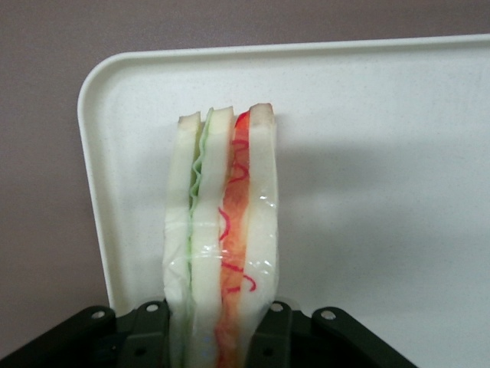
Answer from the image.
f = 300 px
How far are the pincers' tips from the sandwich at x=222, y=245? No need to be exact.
6 centimetres from the fingertips.
